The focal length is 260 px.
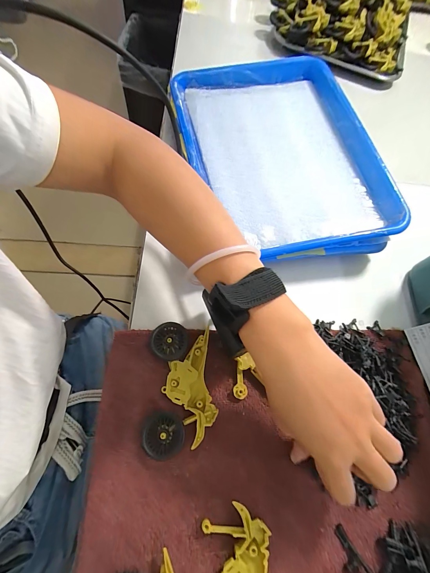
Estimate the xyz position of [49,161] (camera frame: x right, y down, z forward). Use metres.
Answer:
(-0.115, -0.087, 0.178)

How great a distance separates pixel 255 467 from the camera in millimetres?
233

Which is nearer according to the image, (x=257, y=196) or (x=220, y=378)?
(x=220, y=378)

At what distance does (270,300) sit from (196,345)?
10.8cm

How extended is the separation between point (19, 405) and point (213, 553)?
0.216m

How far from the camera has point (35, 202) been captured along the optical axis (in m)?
1.031

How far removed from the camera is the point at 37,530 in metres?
0.301

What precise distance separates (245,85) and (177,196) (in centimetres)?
33.5

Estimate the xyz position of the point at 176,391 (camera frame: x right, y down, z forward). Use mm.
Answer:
(-36, 100, 244)

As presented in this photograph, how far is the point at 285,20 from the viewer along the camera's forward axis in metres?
0.487

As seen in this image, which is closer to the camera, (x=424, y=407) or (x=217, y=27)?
(x=424, y=407)

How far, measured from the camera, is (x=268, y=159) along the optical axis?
35.3 centimetres

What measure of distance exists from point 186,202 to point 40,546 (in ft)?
1.398

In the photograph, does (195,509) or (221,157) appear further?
(221,157)

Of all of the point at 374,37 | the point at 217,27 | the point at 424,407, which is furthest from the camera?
the point at 217,27

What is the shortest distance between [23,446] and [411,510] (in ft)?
1.214

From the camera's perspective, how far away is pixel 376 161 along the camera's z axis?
33.5 cm

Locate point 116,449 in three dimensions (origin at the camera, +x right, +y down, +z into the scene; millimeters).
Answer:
(-87, 145, 226)

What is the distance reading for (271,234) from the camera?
317 mm

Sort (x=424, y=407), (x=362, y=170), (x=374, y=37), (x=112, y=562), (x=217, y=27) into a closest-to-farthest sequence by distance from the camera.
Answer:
(x=112, y=562)
(x=424, y=407)
(x=362, y=170)
(x=374, y=37)
(x=217, y=27)

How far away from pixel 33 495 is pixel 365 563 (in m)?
0.349

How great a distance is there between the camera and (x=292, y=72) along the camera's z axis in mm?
404

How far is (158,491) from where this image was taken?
8.67 inches
